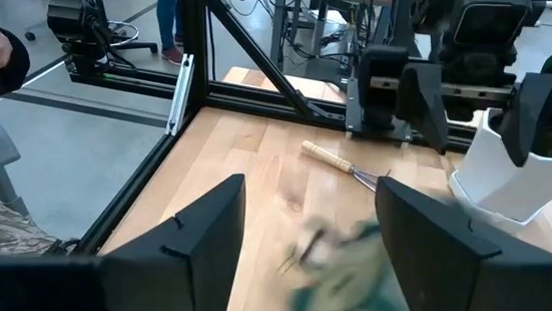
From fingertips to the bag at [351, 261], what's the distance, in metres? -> 0.345 metres
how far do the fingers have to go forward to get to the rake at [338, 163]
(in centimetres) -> 40.1 centimetres
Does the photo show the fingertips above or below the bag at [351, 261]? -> above
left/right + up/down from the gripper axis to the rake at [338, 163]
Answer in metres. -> 0.080 metres right, then 0.181 metres down
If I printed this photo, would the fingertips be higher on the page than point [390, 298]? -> yes
